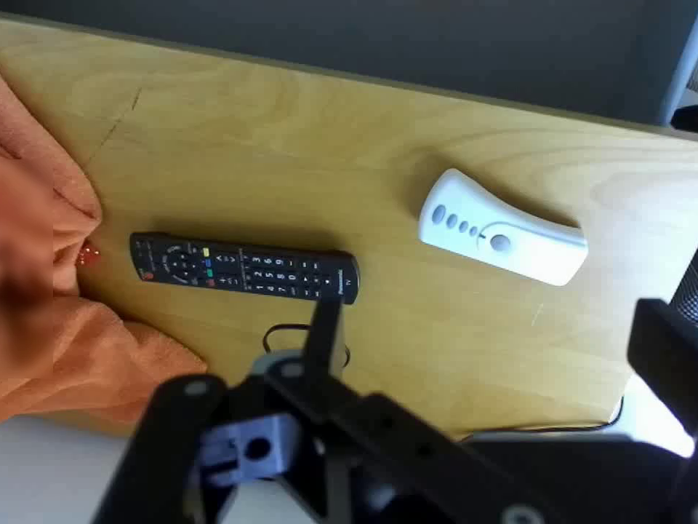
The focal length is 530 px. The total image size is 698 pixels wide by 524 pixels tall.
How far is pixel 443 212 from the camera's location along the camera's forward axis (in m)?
0.40

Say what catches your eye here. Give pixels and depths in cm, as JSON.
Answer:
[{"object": "black remote", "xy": [246, 268], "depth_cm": 48.1}, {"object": "white remote", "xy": [529, 240], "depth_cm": 39.7}]

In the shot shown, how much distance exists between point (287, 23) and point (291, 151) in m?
0.26

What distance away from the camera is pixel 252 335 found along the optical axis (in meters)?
0.56

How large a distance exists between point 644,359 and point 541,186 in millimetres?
282

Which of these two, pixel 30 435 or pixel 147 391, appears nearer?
pixel 147 391

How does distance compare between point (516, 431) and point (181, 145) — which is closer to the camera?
point (181, 145)

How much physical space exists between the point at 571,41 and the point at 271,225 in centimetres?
38.6

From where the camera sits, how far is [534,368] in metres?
0.50

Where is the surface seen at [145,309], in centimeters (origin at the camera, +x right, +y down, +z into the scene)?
(-21.1, 5.0, 57.2)

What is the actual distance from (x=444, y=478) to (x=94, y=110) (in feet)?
1.57

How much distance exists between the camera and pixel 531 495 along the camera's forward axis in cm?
7.1

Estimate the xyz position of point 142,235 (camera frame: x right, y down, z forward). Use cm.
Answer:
(-18.5, -2.4, 49.6)

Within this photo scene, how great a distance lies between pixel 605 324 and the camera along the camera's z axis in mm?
455

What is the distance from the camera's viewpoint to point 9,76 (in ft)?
1.53

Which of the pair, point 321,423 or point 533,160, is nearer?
point 321,423

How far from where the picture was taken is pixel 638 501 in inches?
3.10

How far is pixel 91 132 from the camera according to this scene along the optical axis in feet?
1.56
